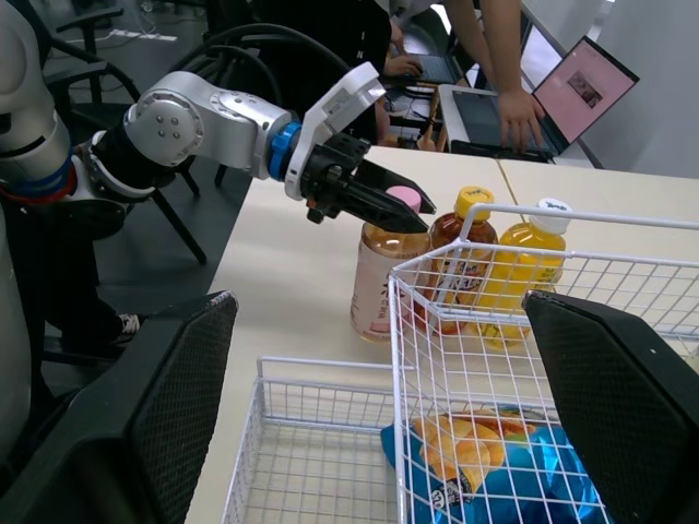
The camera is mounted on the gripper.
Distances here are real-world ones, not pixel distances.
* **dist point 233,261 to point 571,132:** 100 cm
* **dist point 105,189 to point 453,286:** 32 cm
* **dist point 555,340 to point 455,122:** 121 cm
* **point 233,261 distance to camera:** 50 cm
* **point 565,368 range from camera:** 9 cm
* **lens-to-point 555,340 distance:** 9 cm
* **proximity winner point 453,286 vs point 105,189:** point 453,286
